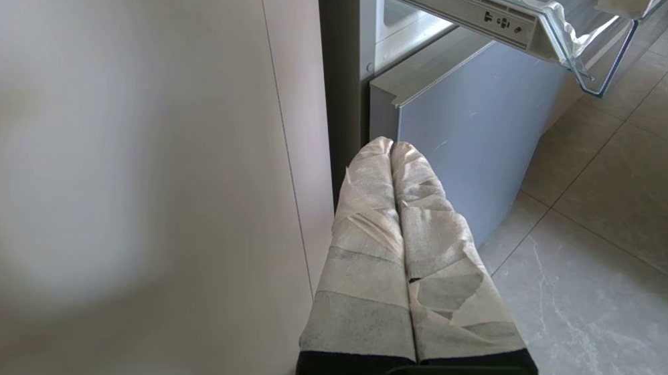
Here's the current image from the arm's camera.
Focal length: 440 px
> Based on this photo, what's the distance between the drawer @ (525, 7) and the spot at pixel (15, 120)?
43 cm
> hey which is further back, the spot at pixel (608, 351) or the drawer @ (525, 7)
The spot at pixel (608, 351)
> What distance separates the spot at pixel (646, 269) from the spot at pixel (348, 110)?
114 cm
